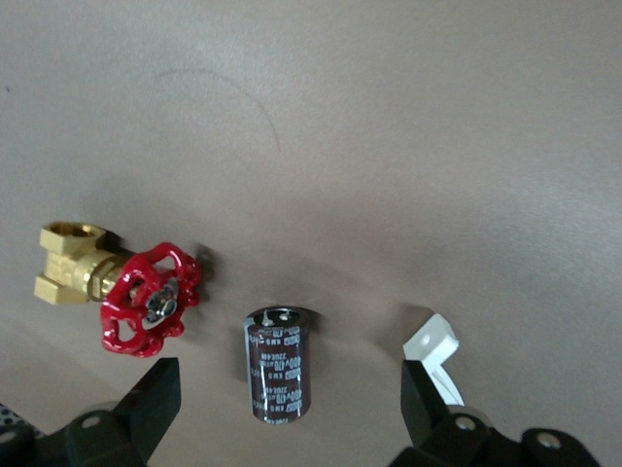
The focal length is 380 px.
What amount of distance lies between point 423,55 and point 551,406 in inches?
7.06

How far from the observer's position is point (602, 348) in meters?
0.179

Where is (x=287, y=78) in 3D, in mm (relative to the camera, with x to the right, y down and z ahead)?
(-12, -71, 166)

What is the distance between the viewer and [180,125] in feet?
0.572

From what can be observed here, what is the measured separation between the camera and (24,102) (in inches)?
7.03

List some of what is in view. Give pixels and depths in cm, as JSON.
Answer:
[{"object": "red-handled brass valve", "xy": [146, 303], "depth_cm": 15.1}]

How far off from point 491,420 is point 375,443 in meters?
0.061

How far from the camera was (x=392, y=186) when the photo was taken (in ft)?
0.564

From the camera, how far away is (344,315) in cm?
18.7

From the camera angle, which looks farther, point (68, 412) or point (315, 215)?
point (68, 412)

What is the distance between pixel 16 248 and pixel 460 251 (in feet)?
0.736

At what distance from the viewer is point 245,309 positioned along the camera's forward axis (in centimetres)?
19.1

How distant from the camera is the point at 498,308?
0.179 metres

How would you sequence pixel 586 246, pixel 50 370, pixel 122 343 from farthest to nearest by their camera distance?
pixel 50 370 > pixel 586 246 > pixel 122 343

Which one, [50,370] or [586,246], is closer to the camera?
[586,246]

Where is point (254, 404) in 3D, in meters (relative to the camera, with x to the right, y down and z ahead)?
(-0.028, 0.077, 0.172)

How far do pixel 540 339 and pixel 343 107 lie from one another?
144 mm

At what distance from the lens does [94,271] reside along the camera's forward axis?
16.5cm
